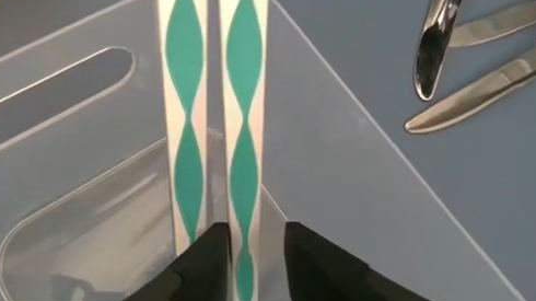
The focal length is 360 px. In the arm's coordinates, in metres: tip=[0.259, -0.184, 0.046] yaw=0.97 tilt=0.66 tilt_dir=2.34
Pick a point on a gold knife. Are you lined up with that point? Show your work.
Gold knife: pixel (514, 76)
Where the gripper would land, going straight down: (224, 252)
Error right in the image ≈ 0.173 m
Error up in the image ≈ 0.103 m
Image right, in the arm's axes = (cos(yaw), sin(yaw)) = (cos(0.97), sin(0.97)) = (0.565, 0.825)
Image up, in the arm's axes = (-sin(yaw), cos(yaw)) = (-0.825, 0.565)
Move = error right × image right + error up × image up = 0.173 × (0.565, 0.825) + 0.103 × (-0.825, 0.565) = (0.013, 0.201) m
New position = tip + move = (0.259, -0.184) + (0.013, 0.201) = (0.272, 0.017) m
Distance to move = √(0.013² + 0.201²) = 0.201 m
Lined up (within 0.02 m)? 0.201 ≥ 0.02, so no
